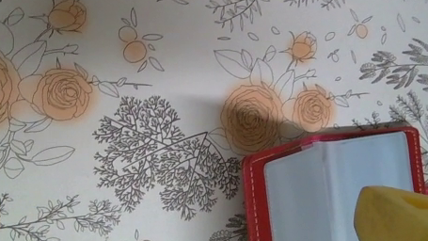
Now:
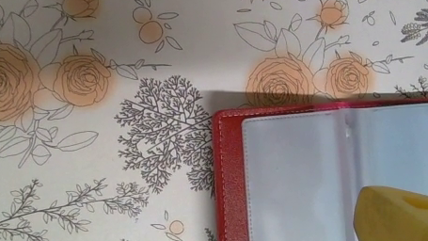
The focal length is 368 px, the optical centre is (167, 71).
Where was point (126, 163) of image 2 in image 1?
[101, 180]
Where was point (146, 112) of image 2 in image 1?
[124, 130]
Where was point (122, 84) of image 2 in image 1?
[103, 100]
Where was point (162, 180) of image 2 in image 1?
[135, 199]
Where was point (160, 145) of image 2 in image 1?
[135, 164]
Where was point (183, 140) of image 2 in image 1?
[159, 160]
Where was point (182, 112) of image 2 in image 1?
[160, 132]
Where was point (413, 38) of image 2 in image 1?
[369, 76]
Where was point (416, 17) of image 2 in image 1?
[372, 58]
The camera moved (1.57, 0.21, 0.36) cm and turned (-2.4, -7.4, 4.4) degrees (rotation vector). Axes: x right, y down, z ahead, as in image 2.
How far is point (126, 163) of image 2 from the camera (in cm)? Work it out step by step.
In image 1: (101, 180)
Lens distortion: small
With the camera's turn undone = (101, 180) rotated by (2.4, 7.4, -4.4) degrees = (157, 165)
Shift in x = 157 - 126 = 31 px
Pixels from centre = 157 - 167 = -10 px
Depth = (focal length × move right - pixels from centre × move ahead) / shift = (368 × 1.57 - (-10) × 0.36) / 31 = (577.76 - (-3.6)) / 31 = 581.36 / 31 = 18.8 cm
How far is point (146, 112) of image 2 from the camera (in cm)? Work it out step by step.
In image 1: (124, 130)
Lens distortion: small
With the camera's turn undone = (124, 130) rotated by (2.4, 7.4, -4.4) degrees = (176, 115)
Shift in x = 176 - 146 = 30 px
Pixels from centre = 176 - 167 = 9 px
Depth = (focal length × move right - pixels from centre × move ahead) / shift = (368 × 1.57 - 9 × 0.36) / 30 = (577.76 - 3.24) / 30 = 574.52 / 30 = 19.2 cm
